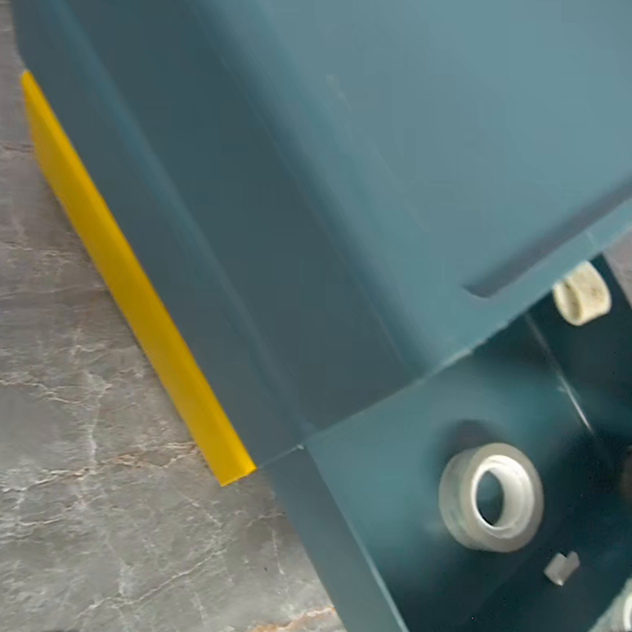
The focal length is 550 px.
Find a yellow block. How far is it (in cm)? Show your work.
Location: (99, 231)
Edge pixels: (25, 102), (238, 477)
Span in pixels = √((238 − 25)² + (477 − 102)²) = 431 px
True span ≈ 19.8 cm
Depth = focal length × true span ÷ span in pixels = 550 × 19.8 ÷ 431 = 25.3 cm
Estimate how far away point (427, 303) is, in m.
0.11
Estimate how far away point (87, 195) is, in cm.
24.8
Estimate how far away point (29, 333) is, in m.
0.29
